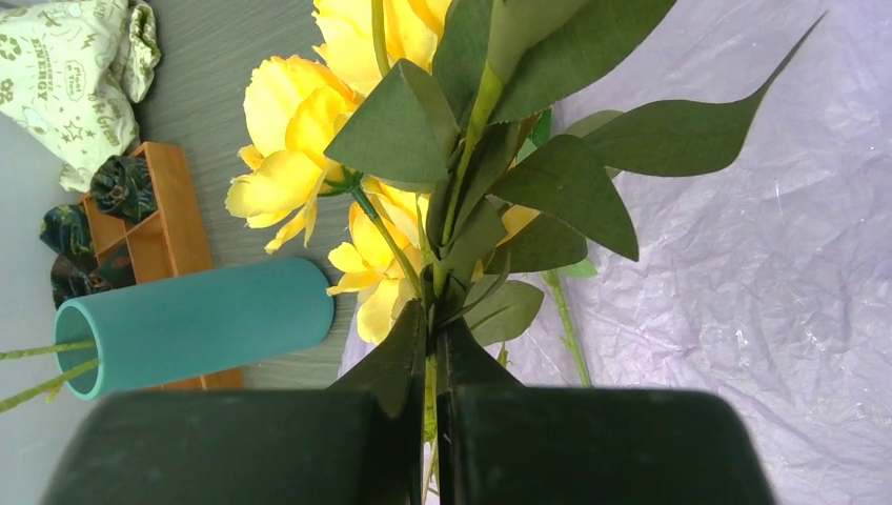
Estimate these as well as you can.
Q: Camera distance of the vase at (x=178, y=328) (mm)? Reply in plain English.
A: From where the picture was taken, the vase at (x=178, y=328) is about 338 mm away.
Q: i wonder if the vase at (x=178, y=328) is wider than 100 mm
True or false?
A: false
